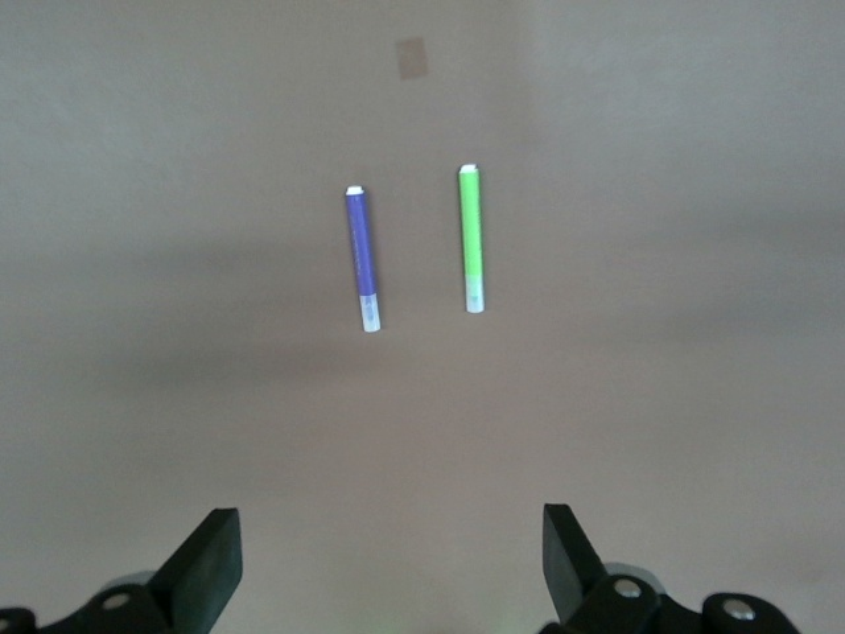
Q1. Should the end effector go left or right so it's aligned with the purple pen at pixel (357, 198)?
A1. left

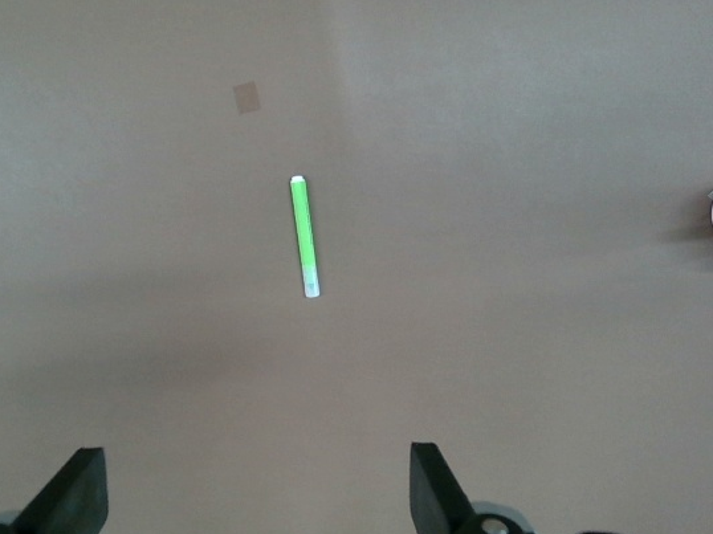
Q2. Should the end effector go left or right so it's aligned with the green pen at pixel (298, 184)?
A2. right

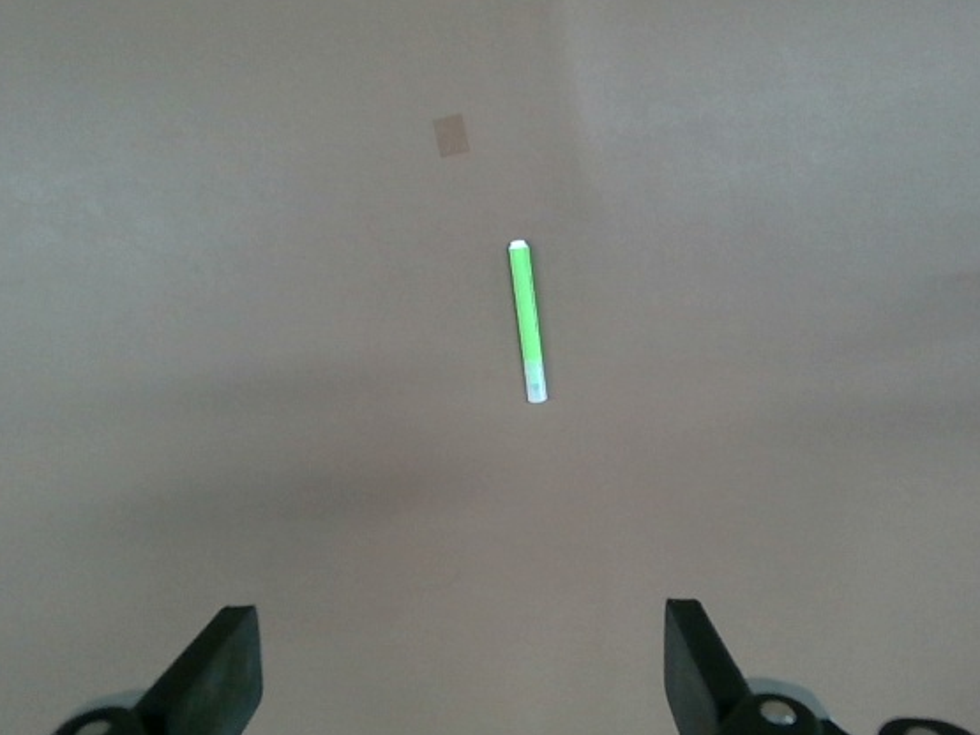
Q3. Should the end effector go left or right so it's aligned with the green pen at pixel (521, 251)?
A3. right

